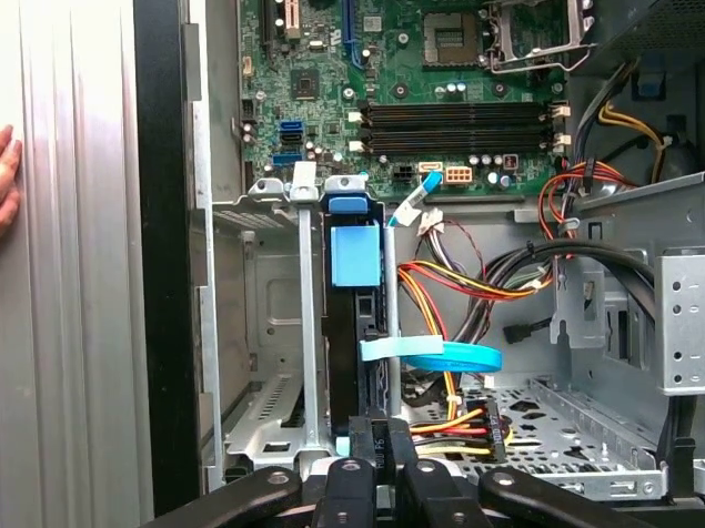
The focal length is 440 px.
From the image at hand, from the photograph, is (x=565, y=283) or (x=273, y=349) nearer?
(x=565, y=283)

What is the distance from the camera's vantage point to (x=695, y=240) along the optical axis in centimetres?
21.0

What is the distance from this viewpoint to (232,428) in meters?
0.231

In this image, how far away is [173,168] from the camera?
0.174m

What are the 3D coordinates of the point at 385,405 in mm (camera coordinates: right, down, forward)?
(15, 66, 202)

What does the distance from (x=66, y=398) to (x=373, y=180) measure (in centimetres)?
30.4

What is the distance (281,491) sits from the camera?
9.6 cm

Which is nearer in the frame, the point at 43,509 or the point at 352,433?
the point at 352,433

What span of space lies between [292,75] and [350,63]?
1.75 inches

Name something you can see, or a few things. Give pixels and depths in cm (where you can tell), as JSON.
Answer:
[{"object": "flat light-blue cable", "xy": [436, 354]}, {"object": "thin dark slab", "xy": [343, 331], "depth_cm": 19.5}]

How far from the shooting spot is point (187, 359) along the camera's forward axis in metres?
0.175

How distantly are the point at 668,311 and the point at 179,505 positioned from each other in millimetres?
222

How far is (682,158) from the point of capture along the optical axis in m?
0.340

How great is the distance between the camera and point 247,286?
1.131 ft

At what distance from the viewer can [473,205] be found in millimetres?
342

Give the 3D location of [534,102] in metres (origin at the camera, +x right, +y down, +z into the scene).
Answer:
(0.135, -0.120, 0.326)

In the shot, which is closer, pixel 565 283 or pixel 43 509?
pixel 565 283

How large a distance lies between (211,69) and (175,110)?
0.111 meters
